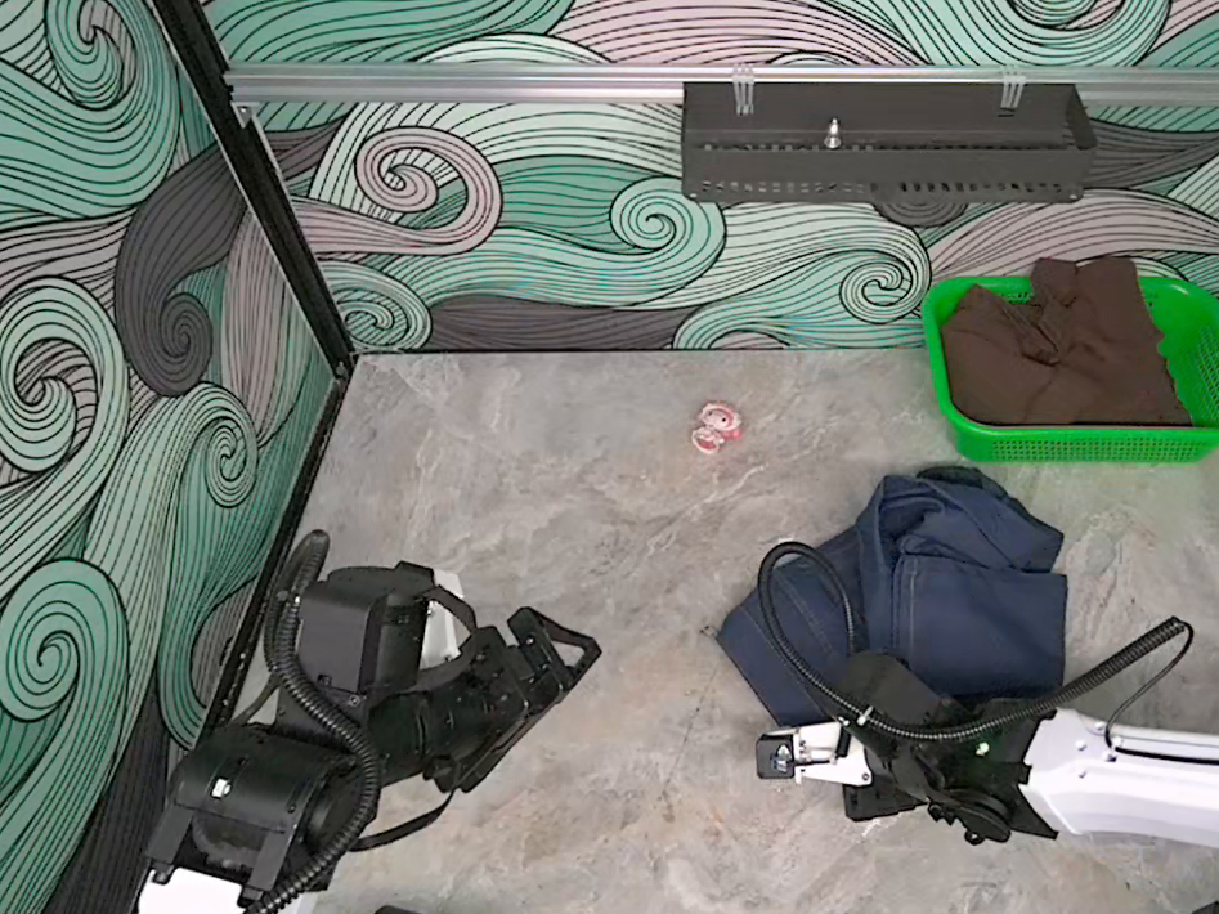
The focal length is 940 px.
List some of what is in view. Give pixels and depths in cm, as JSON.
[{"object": "brown folded trousers", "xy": [1087, 345], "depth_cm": 116.1}, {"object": "horizontal aluminium back rail", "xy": [1112, 84], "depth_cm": 99.2}, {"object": "small pink white toy", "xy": [717, 424], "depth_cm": 113.3}]
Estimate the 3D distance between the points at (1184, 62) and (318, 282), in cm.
104.3
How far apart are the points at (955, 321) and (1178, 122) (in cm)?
33.0
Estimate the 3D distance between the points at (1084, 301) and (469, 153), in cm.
76.0
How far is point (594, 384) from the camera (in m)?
1.22
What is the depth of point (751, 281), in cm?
121.1
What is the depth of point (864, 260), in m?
1.19
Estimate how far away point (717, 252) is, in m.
1.18
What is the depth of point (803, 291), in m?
1.23
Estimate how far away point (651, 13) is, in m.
0.96
